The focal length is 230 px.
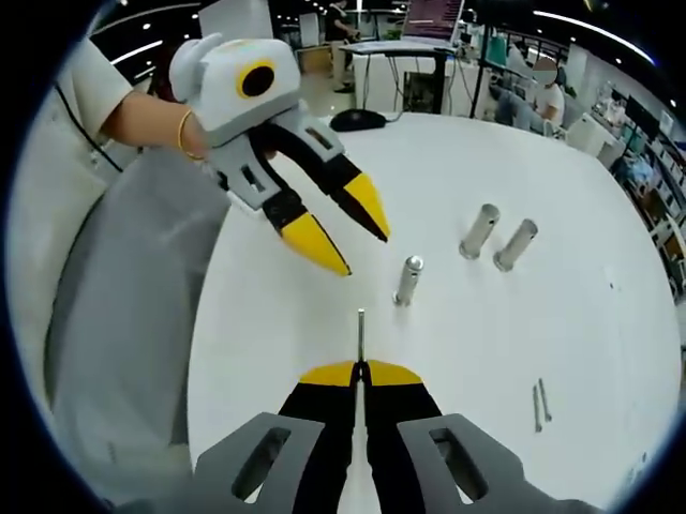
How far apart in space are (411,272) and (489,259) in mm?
132

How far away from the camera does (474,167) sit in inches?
12.35

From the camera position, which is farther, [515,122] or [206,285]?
[515,122]

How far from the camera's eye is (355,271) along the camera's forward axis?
223mm

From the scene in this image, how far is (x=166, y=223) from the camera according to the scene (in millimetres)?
210

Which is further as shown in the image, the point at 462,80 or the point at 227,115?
the point at 462,80

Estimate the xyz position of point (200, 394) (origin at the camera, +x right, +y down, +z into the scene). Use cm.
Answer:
(-15.0, 13.0, 15.7)

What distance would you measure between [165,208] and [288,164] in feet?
0.67

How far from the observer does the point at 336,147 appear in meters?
0.15

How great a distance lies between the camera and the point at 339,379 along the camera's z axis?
88 mm

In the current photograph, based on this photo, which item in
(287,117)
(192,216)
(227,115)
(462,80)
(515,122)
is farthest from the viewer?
(515,122)

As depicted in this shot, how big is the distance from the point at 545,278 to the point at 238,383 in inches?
13.67

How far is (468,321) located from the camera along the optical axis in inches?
7.36

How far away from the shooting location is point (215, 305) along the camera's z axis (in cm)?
20.9

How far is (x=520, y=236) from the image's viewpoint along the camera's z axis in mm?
173

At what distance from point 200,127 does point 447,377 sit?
263 millimetres

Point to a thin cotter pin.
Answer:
[361, 333]

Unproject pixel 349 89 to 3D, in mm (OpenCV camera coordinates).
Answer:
(-60, -2550, 2655)
